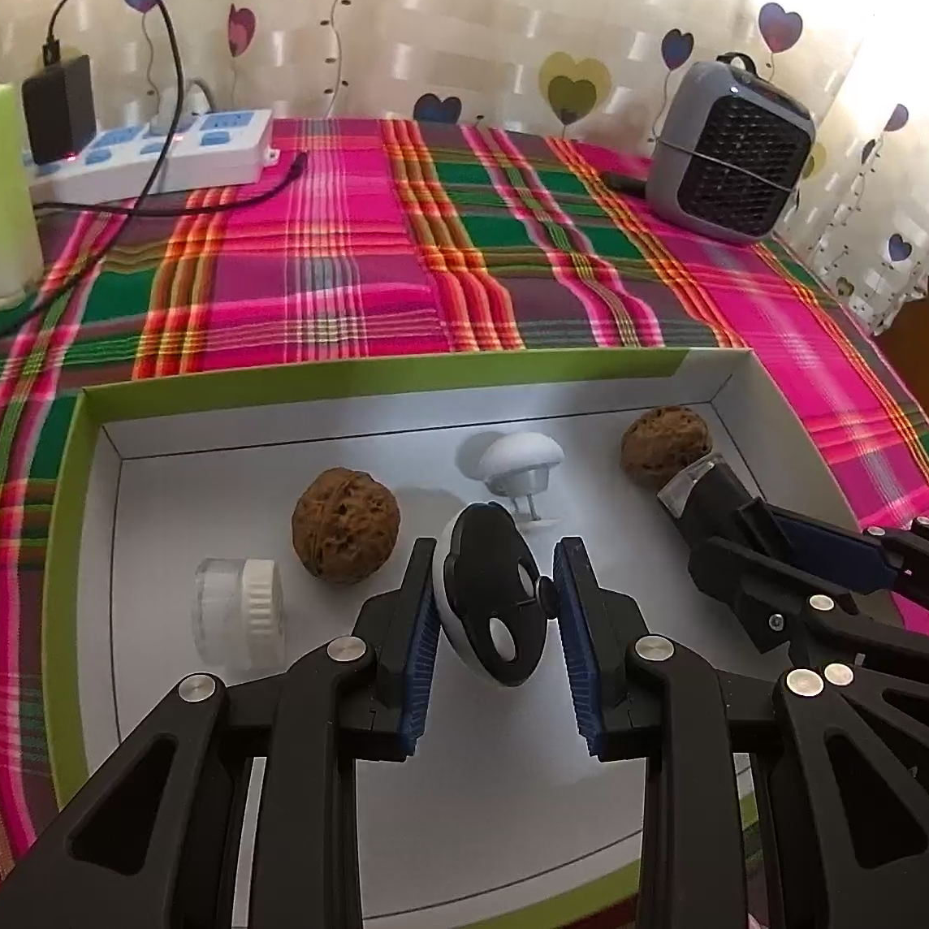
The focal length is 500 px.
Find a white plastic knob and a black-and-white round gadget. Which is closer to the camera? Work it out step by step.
White plastic knob: pixel (520, 463), depth ~ 14.2 cm
Black-and-white round gadget: pixel (490, 605), depth ~ 10.0 cm
Depths: 10.0 < 14.2
Answer: black-and-white round gadget
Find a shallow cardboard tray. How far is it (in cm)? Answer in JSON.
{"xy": [92, 442], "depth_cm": 10.8}
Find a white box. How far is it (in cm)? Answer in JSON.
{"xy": [92, 524], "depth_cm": 10.2}
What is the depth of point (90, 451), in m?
0.11
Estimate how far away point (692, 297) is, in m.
0.27
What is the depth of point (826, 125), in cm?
44.3
